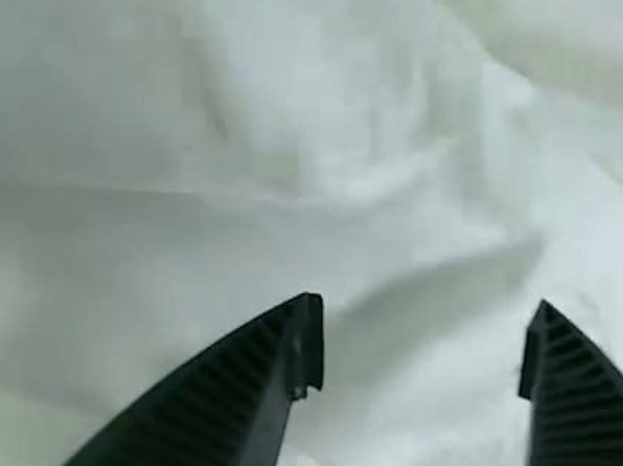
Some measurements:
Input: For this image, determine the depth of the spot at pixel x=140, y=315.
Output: 0.195 metres
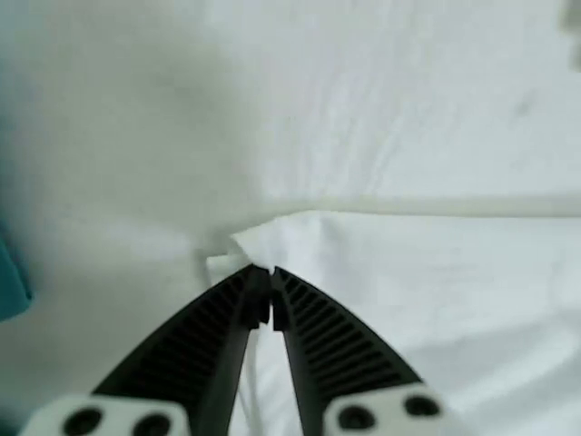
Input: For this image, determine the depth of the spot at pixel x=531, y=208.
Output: 0.124 metres
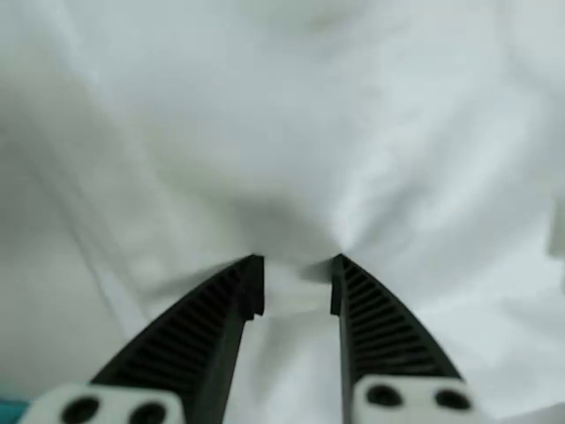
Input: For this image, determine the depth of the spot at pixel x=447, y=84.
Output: 0.112 metres
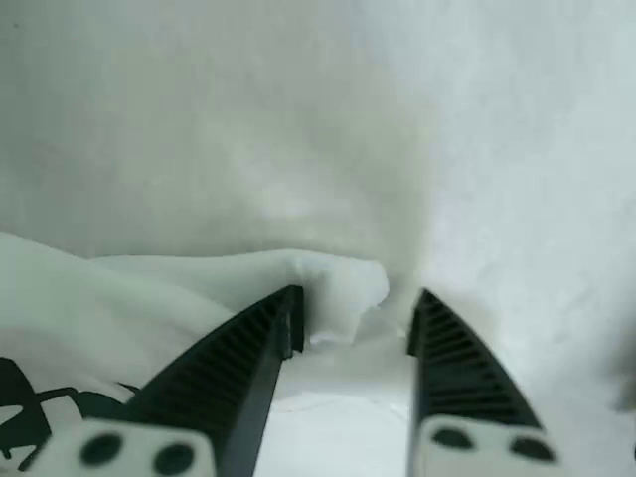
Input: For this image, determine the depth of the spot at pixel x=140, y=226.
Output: 0.124 metres
